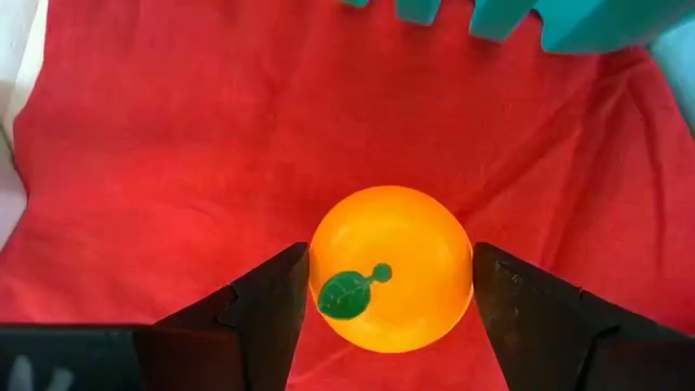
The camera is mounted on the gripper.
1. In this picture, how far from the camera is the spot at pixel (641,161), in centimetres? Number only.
12.5
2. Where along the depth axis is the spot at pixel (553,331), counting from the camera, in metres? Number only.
0.063
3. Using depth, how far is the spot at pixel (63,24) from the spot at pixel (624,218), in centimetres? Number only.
23.8
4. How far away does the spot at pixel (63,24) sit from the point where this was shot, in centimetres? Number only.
14.9
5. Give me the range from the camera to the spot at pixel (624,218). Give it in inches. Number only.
4.9
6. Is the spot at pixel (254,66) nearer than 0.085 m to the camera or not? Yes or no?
No.
